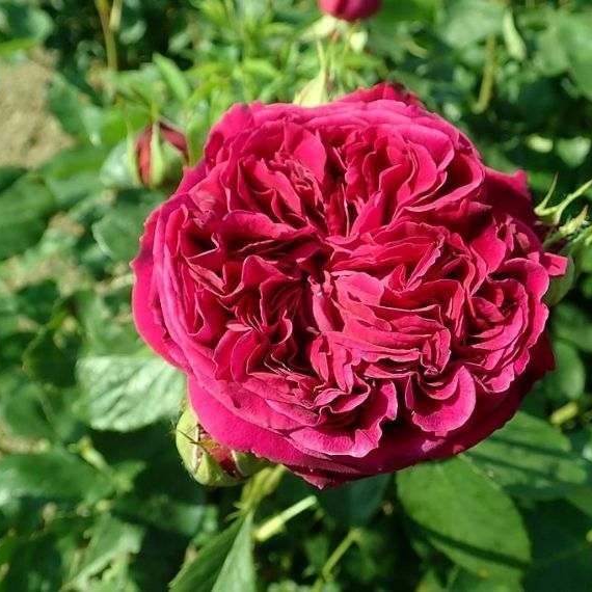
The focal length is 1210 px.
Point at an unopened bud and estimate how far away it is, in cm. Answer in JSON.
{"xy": [212, 455], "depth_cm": 27.8}
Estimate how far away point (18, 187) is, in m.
0.385
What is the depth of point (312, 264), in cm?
27.7
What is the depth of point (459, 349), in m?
0.269
